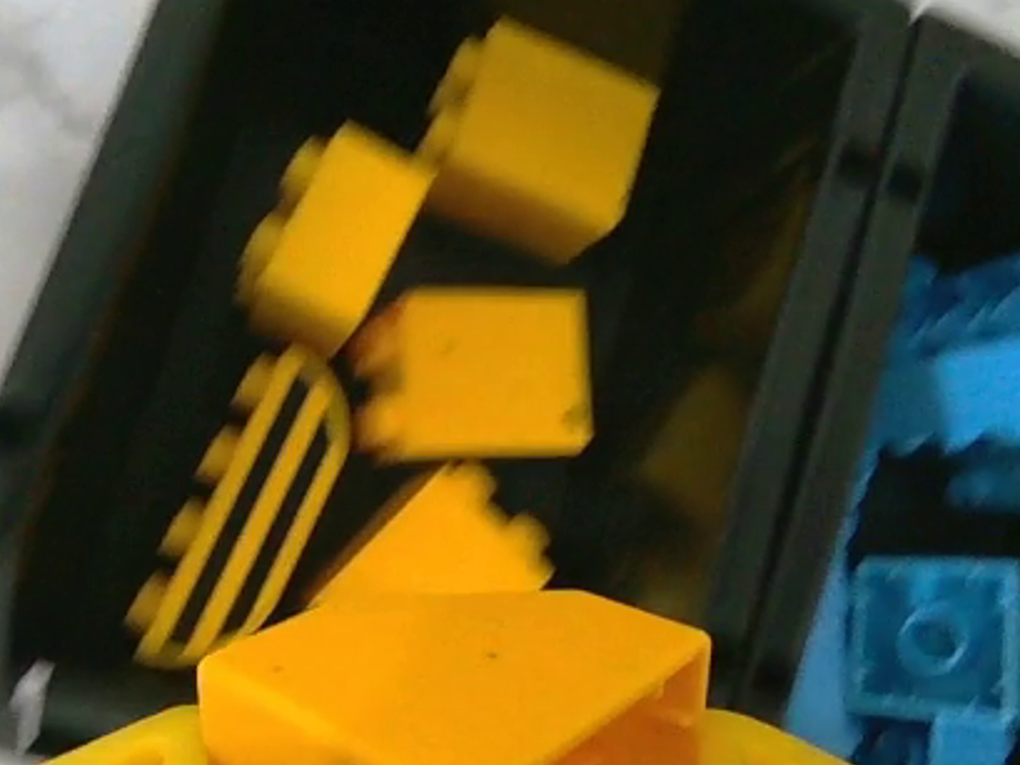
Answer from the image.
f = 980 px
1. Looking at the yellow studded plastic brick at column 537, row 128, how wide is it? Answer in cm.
4.7 cm.
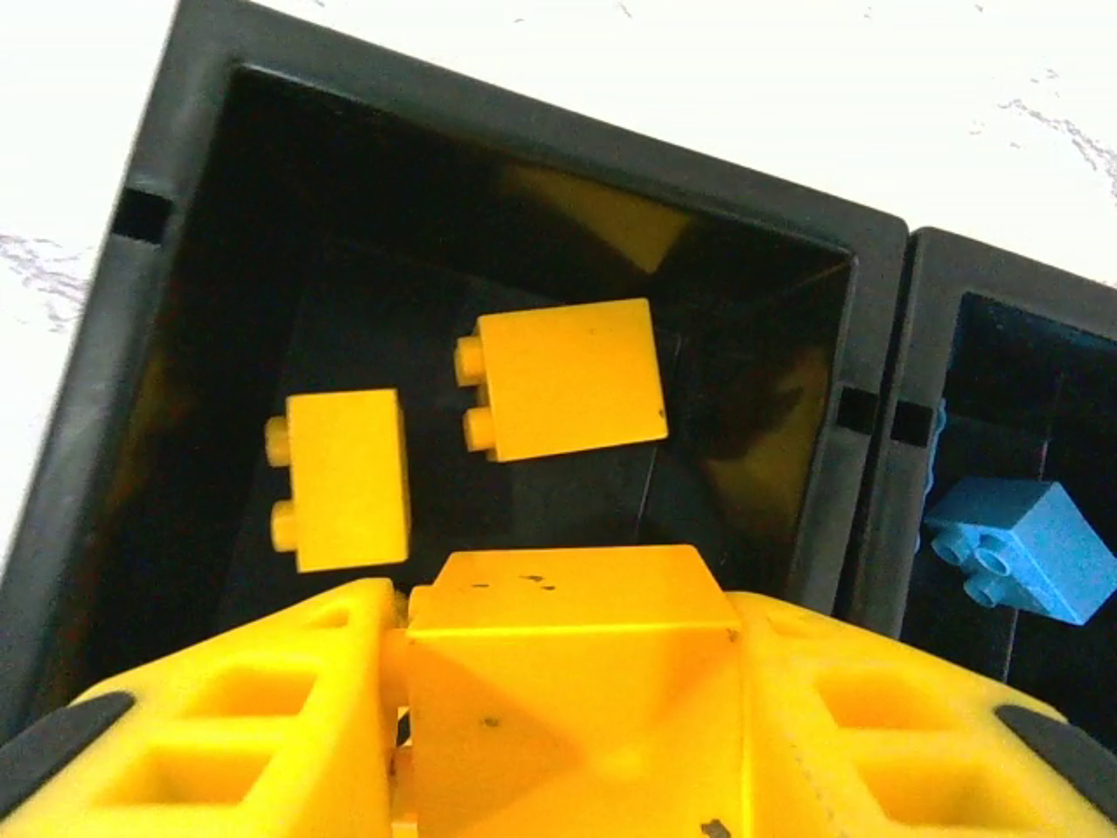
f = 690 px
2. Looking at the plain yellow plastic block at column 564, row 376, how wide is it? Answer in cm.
3.9 cm.
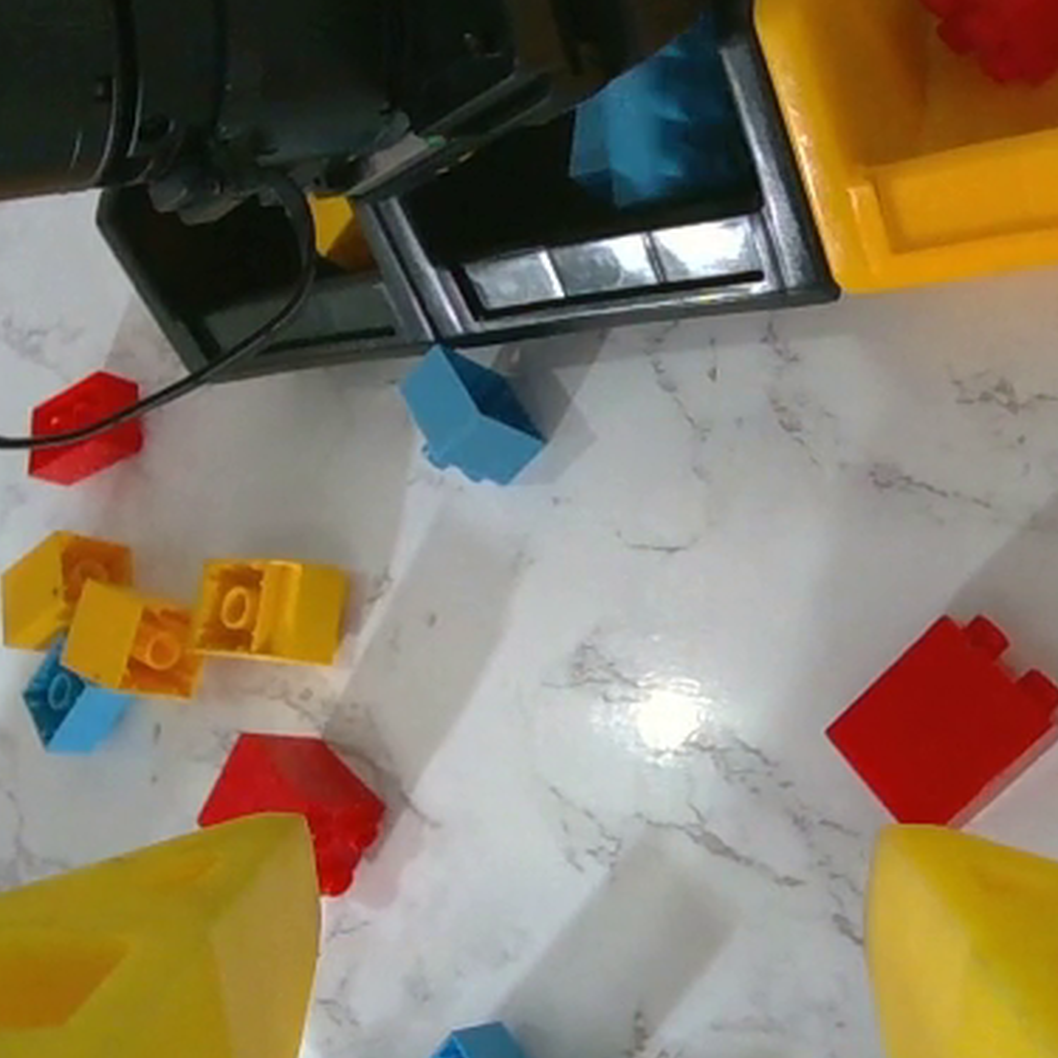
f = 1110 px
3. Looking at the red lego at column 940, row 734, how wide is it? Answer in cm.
3.8 cm.
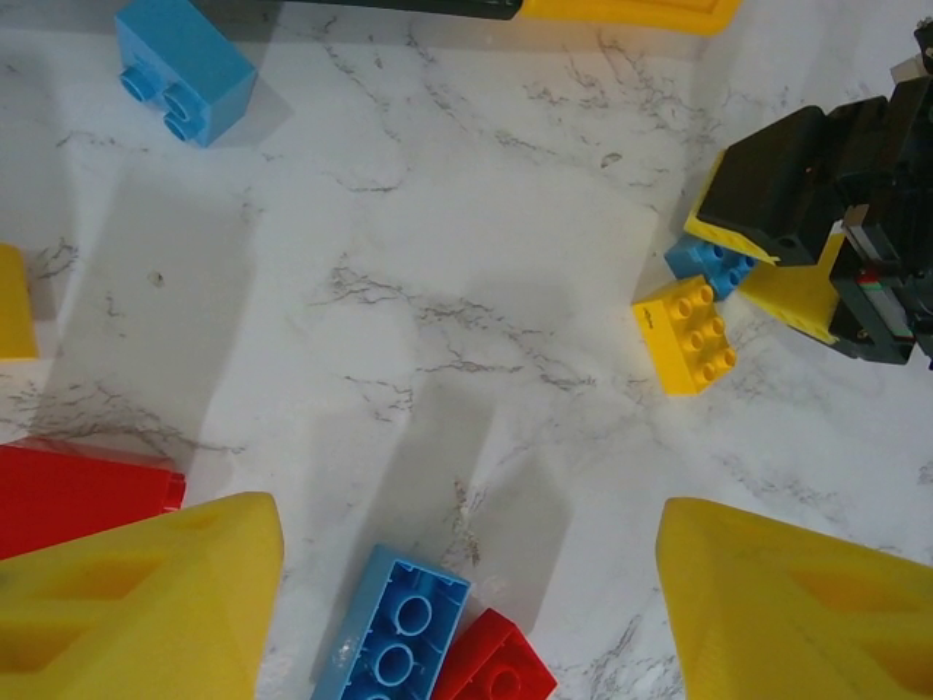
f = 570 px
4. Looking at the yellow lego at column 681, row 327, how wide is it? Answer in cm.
3.6 cm.
